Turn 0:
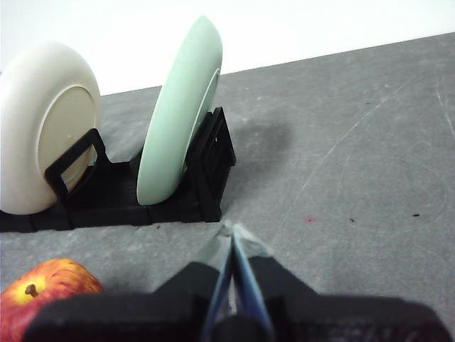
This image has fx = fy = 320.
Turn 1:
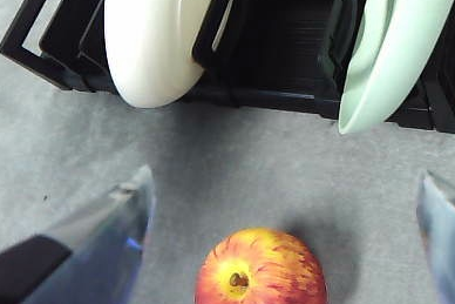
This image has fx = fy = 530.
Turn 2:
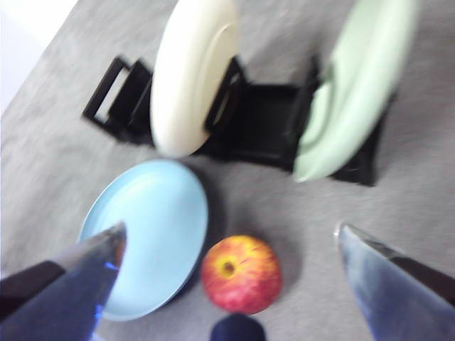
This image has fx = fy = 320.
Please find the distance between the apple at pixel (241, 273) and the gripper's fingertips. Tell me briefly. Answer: 15.8 centimetres from the fingertips.
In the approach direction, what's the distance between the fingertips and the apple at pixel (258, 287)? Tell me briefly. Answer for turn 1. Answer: Around 11.2 centimetres forward.
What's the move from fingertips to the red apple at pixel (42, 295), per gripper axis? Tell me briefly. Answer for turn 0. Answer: Shift 12.3 centimetres to the left, 7.9 centimetres down and 5.0 centimetres forward.
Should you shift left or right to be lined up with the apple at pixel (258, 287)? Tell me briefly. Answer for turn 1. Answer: Hmm, left.
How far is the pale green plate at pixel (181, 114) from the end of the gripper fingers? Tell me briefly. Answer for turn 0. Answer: Around 14.4 centimetres to the pale green plate at pixel (181, 114).
